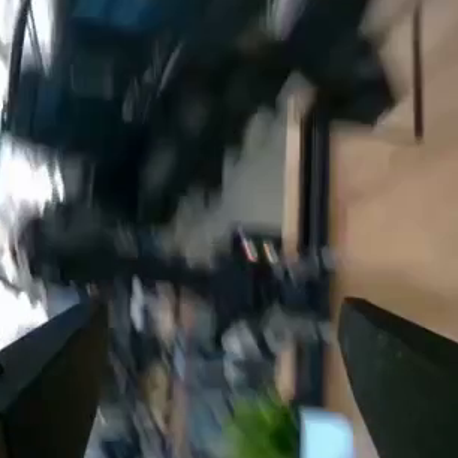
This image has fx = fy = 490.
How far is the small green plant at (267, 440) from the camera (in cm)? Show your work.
Actual span ≈ 8.4 cm
Edges: (231, 448), (298, 435)
Span in the image = √((298 - 231)² + (448 - 435)²) = 68 px
Distance = focal length × actual span / span in the image = 490 × 8.4 / 68 = 60.5 cm
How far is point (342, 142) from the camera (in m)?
0.726
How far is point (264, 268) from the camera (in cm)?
73.1
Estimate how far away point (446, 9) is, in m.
0.509
